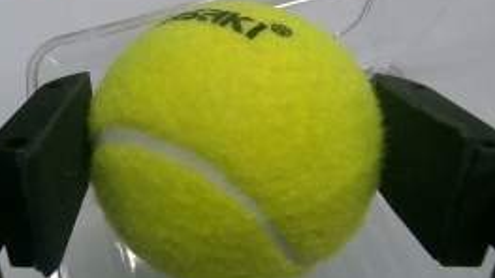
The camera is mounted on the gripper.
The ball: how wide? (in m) Roughly 0.066 m.
